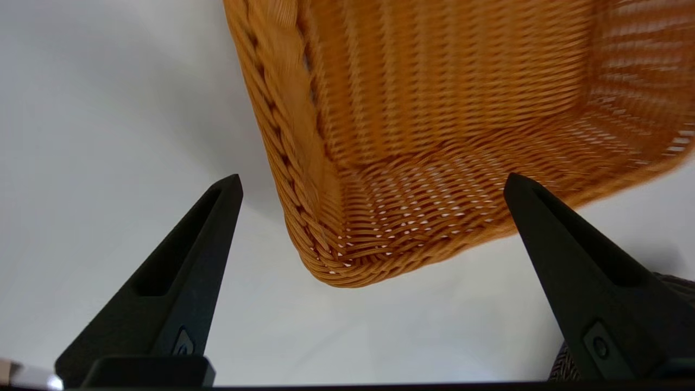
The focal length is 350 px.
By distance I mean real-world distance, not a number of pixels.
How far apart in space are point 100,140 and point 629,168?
0.360 metres

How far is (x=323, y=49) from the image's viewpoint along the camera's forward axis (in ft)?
0.762

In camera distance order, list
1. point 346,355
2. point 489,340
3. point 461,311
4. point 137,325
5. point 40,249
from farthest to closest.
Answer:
point 489,340, point 461,311, point 346,355, point 40,249, point 137,325

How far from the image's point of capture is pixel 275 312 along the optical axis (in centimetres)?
30.1

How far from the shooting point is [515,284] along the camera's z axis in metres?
0.385

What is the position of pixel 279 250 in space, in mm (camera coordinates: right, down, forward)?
(-58, 40, 281)

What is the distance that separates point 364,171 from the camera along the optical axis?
0.270 metres

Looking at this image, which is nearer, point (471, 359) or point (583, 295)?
point (583, 295)

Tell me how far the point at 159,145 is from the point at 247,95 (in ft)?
0.213

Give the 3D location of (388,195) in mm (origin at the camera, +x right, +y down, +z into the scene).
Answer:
(26, -3, 252)

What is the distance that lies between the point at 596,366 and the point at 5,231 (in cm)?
30.4

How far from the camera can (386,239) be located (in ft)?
0.733

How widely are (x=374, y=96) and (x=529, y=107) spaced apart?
14.0 cm

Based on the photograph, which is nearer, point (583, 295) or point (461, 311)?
point (583, 295)

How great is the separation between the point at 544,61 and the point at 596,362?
0.895 ft

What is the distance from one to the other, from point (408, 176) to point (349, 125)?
59 mm

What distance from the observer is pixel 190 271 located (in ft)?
0.259

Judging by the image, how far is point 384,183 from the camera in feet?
0.855

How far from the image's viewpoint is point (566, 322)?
0.090 metres

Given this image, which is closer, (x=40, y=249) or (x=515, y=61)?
(x=40, y=249)

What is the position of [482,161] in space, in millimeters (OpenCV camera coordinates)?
(101, -30, 273)

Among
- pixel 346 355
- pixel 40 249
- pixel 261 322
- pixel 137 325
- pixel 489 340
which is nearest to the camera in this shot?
pixel 137 325

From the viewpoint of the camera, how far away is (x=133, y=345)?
2.47 inches
